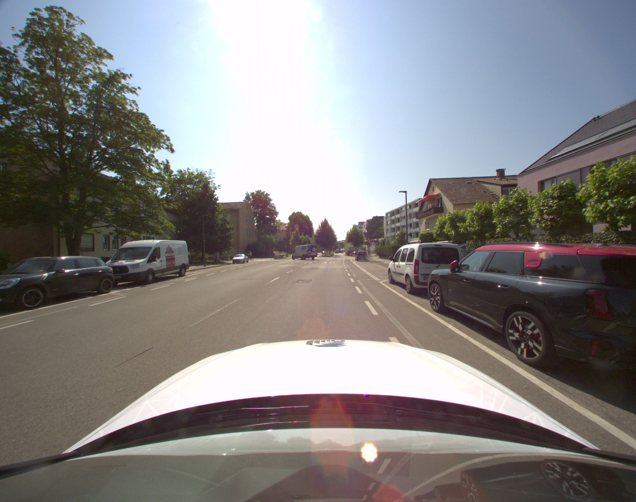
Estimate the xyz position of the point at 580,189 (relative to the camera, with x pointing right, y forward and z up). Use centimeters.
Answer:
(799, 738, 186)

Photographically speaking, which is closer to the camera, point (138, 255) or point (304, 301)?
point (304, 301)

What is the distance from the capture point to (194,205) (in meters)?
36.3

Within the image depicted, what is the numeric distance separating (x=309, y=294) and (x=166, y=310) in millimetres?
4230

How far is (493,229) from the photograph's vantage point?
1238 centimetres

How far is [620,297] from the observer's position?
8.03ft

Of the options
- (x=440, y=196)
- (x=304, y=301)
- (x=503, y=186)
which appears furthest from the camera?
(x=440, y=196)

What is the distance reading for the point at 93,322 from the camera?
5.49m

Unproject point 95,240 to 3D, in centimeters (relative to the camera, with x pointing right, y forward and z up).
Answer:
(-2119, 2218, 83)

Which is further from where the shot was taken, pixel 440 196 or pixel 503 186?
pixel 440 196

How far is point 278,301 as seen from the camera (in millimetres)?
7342

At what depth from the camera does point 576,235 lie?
7.56 meters

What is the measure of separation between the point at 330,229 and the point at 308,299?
55248 mm

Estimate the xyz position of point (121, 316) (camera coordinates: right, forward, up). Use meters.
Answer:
(-4.96, 5.87, -1.63)

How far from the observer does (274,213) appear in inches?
2895

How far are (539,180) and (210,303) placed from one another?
21025 millimetres

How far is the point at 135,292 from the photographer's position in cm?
975

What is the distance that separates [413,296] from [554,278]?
5.06m

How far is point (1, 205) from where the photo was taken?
15.8m

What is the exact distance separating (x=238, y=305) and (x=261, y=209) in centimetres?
7557

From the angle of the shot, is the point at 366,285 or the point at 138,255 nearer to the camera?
the point at 366,285

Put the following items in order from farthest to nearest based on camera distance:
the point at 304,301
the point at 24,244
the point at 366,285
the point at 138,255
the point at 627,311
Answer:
the point at 24,244
the point at 138,255
the point at 366,285
the point at 304,301
the point at 627,311

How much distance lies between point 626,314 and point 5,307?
13062 millimetres
